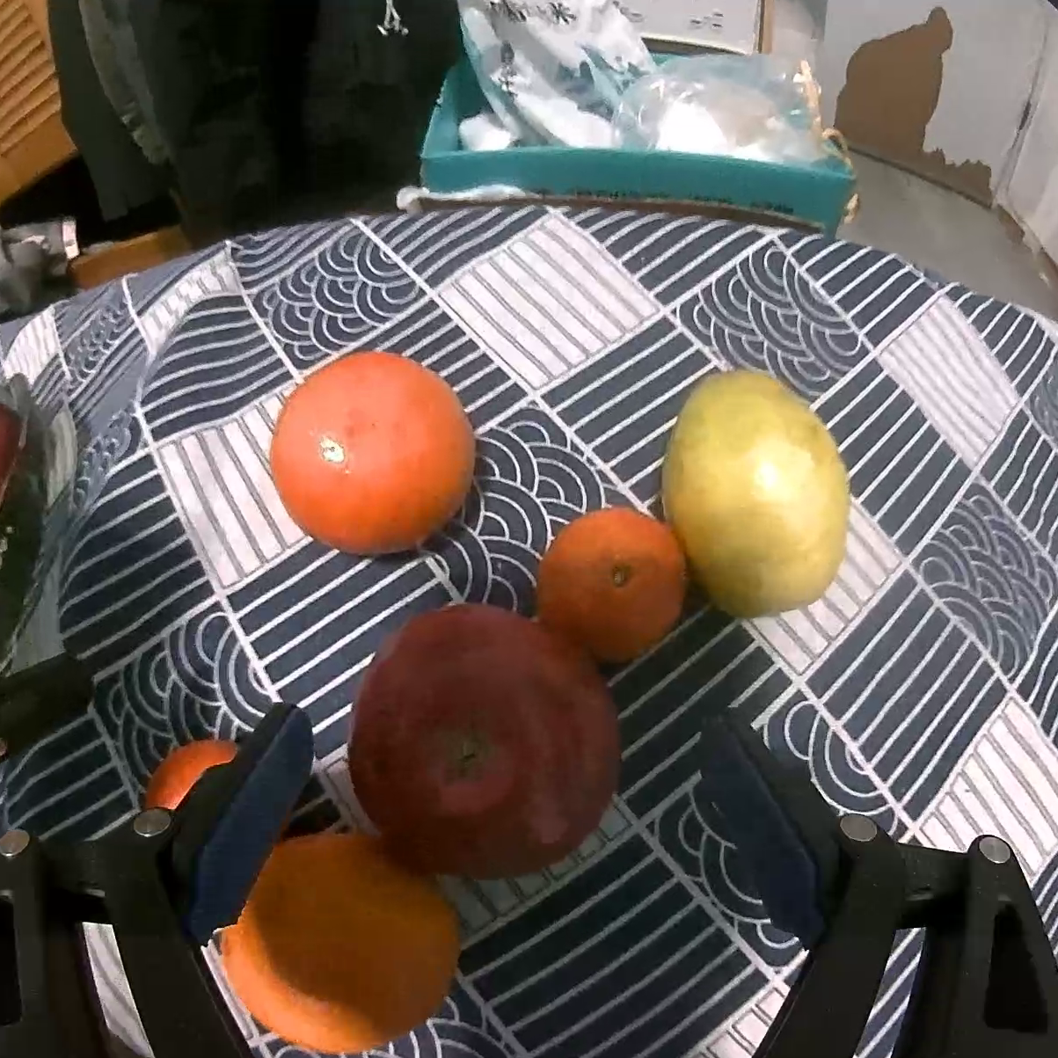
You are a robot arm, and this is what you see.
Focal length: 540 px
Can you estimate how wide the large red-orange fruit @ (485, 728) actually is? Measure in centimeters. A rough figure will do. 6 cm
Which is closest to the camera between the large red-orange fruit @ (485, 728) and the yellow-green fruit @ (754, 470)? the large red-orange fruit
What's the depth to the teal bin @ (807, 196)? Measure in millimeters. 303 mm
